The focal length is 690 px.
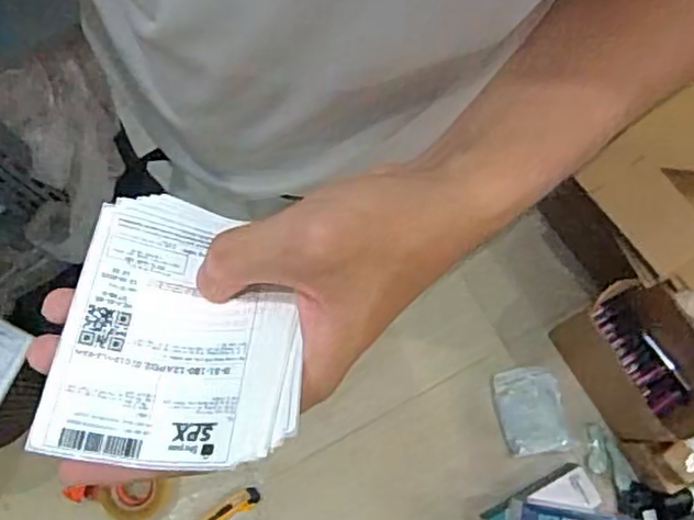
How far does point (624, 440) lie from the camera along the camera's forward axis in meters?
1.40

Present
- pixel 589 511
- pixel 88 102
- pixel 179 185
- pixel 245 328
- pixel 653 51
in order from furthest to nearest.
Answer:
pixel 589 511 > pixel 88 102 > pixel 179 185 > pixel 653 51 > pixel 245 328

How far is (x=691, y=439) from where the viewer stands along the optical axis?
1.28 metres

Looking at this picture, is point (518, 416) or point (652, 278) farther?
point (518, 416)

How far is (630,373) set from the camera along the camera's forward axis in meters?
1.39

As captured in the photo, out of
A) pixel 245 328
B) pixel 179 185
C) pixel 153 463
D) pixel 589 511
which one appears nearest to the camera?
pixel 153 463

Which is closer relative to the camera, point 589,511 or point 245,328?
point 245,328

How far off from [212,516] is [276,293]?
1284mm

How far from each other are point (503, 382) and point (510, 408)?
0.06m

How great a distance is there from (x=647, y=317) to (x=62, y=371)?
1.37 m

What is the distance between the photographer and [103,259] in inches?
10.64

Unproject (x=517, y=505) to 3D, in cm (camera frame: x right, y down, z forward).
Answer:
(31.6, 45.5, 129.0)

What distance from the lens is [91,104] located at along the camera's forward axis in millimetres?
1223

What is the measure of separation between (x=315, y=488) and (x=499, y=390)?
0.44 meters

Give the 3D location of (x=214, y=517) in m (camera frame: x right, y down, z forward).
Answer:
(-0.277, 0.537, 1.419)

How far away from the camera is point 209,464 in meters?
0.23

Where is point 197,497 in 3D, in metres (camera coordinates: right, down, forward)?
(-0.313, 0.496, 1.417)

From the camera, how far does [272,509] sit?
1.43 m

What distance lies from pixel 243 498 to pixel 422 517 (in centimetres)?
37.1

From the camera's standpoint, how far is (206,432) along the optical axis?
243mm

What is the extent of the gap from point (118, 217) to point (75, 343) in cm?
5.6

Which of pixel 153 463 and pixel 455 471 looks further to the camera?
pixel 455 471

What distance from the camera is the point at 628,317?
1441mm
